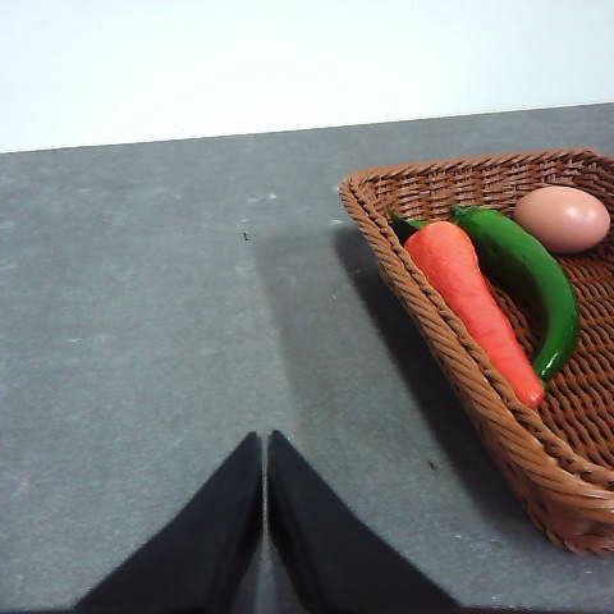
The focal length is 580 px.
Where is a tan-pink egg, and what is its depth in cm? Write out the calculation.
Location: (563, 218)
Endpoints: (535, 191), (597, 245)
Size in the image = sqrt((597 - 535)^2 + (245 - 191)^2) = 82 px
Real size: about 5.3 cm
Distance = focal length * real size / size in the image = 580 * 5.3 / 82 = 37.5 cm
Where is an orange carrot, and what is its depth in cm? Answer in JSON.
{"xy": [473, 301], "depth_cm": 30.5}
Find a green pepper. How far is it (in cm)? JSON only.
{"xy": [531, 283], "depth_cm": 33.4}
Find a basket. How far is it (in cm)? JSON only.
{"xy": [461, 352], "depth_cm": 23.5}
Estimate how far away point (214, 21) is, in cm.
65.3
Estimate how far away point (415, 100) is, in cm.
72.3
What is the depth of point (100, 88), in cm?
67.9
